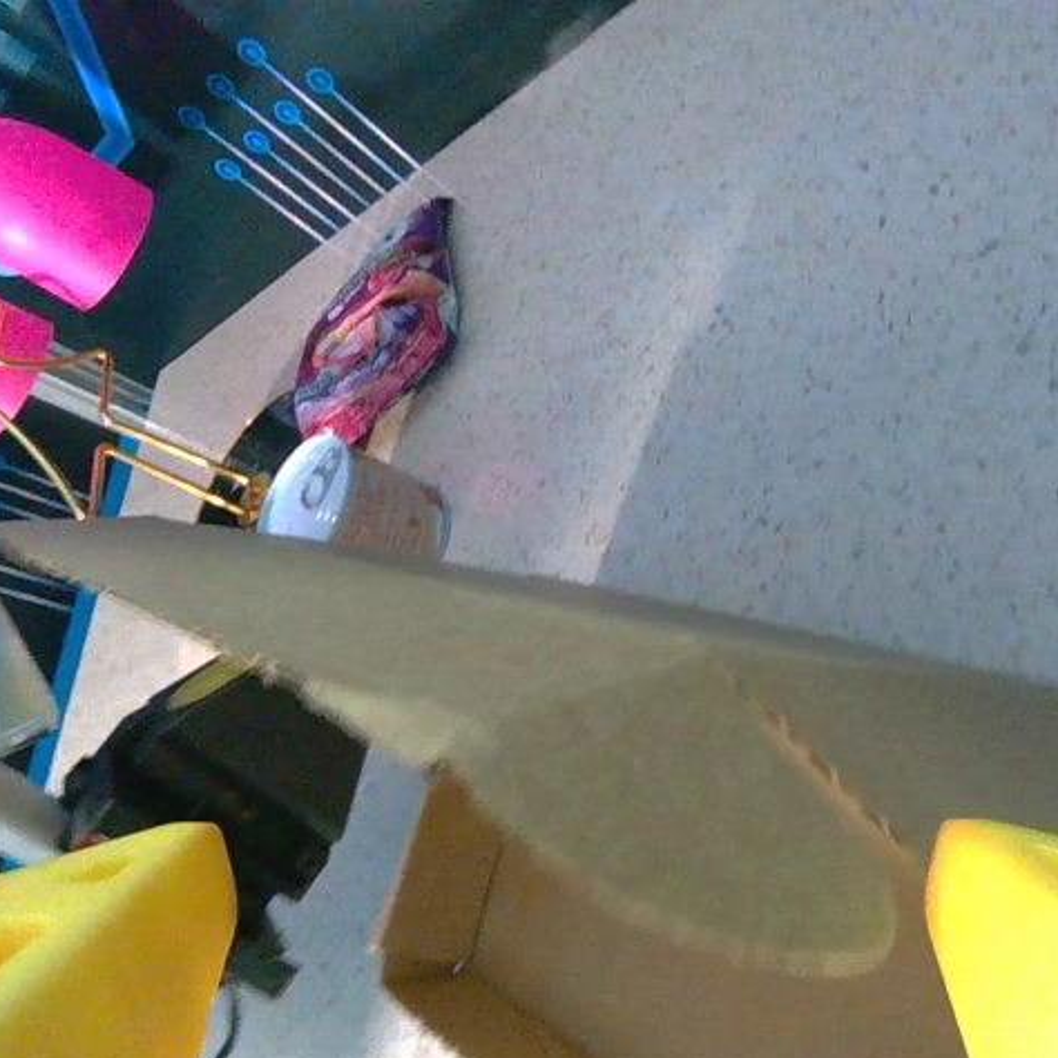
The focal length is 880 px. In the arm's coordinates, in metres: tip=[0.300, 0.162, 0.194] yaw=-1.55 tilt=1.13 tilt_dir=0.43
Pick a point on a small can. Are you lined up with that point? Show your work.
Small can: pixel (331, 492)
Spot straight below the gripper: (1053, 965)
Offset right in the image ≈ -0.243 m
Offset up in the image ≈ 0.209 m
Image right, in the arm's axes = (cos(yaw), sin(yaw)) = (cos(-1.55), sin(-1.55)) = (0.021, -1.000)
Image up, in the arm's axes = (-sin(yaw), cos(yaw)) = (1.000, 0.021)
Move = offset right × image right + offset up × image up = -0.243 × (0.021, -1.000) + 0.209 × (1.000, 0.021) = (0.204, 0.247) m
Goal = tip + move = (0.300, 0.162) + (0.204, 0.247) = (0.504, 0.409) m
Distance to move = √(0.204² + 0.247²) = 0.320 m
Lined up (within 0.02 m)? 0.320 ≥ 0.02, so no
